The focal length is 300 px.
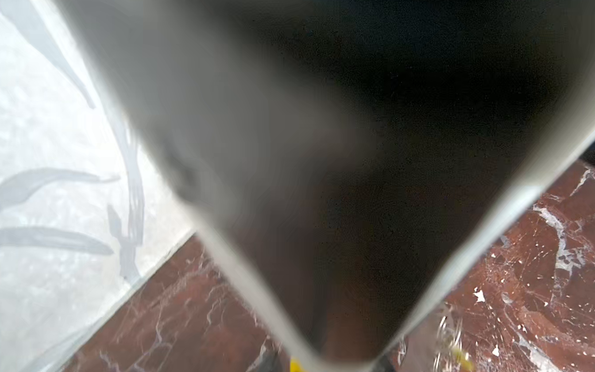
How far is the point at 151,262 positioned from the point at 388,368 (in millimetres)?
466

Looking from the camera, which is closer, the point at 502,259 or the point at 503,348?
the point at 503,348

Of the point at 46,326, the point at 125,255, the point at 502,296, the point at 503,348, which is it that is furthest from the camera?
the point at 125,255

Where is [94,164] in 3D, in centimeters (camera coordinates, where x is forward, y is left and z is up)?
(40.8, 25.6, 2.4)

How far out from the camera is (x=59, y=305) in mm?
398

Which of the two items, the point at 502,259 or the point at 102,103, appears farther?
the point at 102,103

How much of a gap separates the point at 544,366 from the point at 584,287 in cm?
8.9

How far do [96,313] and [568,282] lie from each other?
563mm

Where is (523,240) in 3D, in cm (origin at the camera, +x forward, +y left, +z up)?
(30.6, -25.1, -5.6)

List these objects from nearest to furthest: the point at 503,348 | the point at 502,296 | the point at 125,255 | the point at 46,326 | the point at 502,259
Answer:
the point at 503,348
the point at 502,296
the point at 502,259
the point at 46,326
the point at 125,255

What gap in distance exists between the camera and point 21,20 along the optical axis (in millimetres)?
341

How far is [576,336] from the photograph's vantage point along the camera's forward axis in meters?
0.228

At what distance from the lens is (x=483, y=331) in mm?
254

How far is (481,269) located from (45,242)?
1.631ft

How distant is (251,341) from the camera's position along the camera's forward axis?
0.319m

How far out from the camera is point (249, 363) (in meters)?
0.301

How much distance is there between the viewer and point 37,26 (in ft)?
1.152

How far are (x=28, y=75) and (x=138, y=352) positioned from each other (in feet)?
1.000

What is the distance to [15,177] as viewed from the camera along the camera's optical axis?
13.92 inches

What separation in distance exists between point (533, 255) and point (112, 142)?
1.711ft

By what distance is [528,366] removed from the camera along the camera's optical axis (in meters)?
0.224

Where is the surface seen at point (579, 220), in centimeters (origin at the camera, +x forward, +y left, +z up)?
(30.2, -31.5, -3.6)

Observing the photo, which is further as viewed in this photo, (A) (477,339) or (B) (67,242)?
(B) (67,242)
